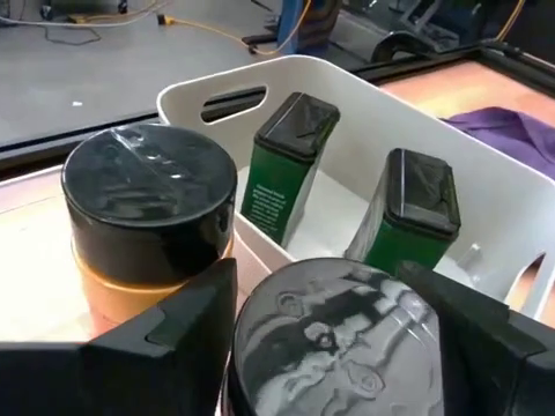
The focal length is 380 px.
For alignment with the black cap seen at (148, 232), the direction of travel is left.
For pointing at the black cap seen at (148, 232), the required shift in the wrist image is up.
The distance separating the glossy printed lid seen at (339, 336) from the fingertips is 32 millimeters.
